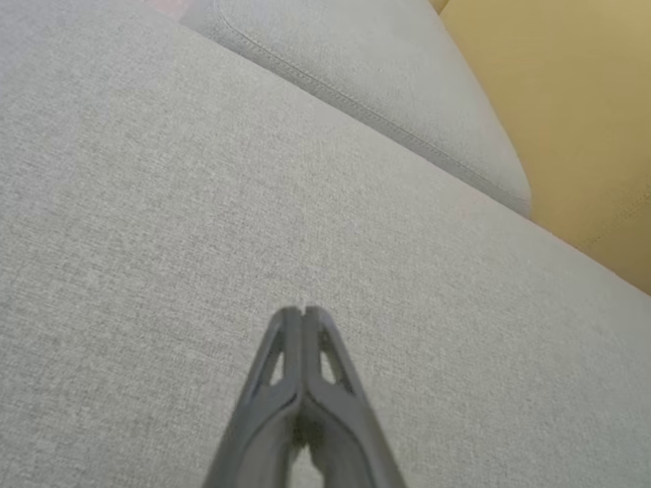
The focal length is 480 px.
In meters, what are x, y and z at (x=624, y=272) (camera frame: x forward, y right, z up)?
(0.733, 0.444, -0.042)

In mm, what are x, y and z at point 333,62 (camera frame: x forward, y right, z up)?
(621, 9, 225)

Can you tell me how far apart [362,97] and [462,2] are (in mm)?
1009

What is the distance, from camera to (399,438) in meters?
0.217

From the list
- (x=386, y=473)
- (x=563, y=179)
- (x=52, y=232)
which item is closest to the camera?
(x=386, y=473)

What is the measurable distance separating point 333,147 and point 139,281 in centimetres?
21.7

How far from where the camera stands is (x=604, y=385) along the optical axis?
1.123ft

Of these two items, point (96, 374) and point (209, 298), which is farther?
point (209, 298)

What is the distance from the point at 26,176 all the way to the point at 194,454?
0.138m

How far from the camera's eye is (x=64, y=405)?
153 millimetres

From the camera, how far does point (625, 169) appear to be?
70.1cm

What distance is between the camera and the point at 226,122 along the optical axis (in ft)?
1.035

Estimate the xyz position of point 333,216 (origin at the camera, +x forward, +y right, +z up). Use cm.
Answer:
(30.2, 0.5, 1.7)

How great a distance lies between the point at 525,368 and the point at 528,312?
0.196ft

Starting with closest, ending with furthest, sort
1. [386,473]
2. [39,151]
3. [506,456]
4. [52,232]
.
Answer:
[386,473] → [52,232] → [39,151] → [506,456]

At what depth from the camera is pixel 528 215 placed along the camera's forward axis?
0.775 m

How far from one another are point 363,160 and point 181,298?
0.223m

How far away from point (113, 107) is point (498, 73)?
1009mm

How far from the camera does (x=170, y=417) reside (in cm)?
16.9

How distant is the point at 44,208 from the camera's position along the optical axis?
7.71 inches

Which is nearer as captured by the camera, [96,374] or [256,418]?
[256,418]

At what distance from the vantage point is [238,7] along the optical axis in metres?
0.605

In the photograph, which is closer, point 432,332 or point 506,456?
point 506,456
